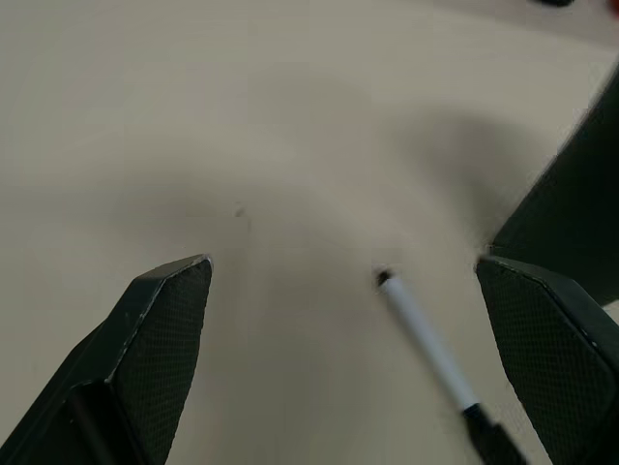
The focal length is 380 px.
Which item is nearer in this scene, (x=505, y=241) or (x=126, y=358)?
(x=126, y=358)

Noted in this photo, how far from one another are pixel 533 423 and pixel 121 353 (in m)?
0.078

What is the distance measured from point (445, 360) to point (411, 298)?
31mm

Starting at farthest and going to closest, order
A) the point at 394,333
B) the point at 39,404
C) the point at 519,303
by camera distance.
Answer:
the point at 394,333 > the point at 519,303 > the point at 39,404

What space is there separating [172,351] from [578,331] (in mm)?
73

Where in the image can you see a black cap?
[491,440]

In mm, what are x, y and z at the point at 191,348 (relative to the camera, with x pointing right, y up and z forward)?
(-26, -25, 85)

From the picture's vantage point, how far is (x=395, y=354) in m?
0.167

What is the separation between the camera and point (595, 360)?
0.059 meters

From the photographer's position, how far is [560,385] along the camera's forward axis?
6.7cm

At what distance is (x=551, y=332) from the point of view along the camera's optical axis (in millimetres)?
69

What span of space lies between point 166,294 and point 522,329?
0.241 ft

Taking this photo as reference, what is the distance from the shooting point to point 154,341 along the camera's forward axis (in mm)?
67

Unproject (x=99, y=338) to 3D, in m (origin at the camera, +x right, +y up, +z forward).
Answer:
(-0.034, -0.017, 0.062)

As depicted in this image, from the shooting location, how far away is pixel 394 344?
0.170m

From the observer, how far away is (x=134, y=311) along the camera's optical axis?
2.61 inches

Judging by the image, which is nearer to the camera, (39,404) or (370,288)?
(39,404)

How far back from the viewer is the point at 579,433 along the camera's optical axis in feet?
0.203
